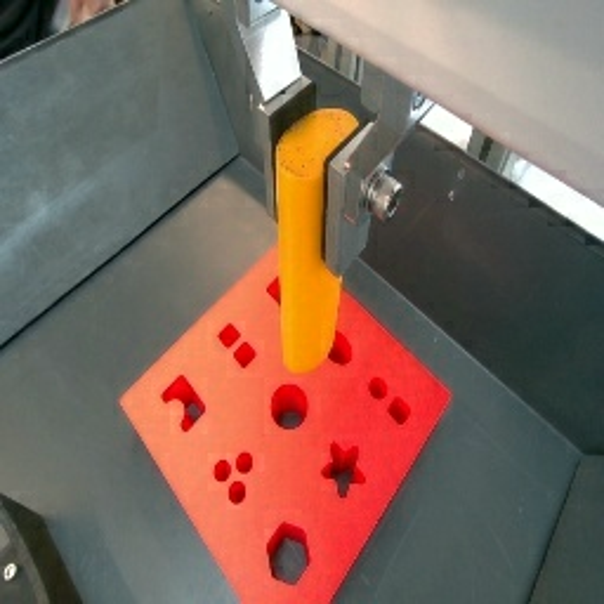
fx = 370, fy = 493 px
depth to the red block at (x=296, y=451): 13.0 inches
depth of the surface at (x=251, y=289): 16.1 inches
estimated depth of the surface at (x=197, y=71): 21.4 inches
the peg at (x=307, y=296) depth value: 6.2 inches
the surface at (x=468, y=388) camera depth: 16.2 inches
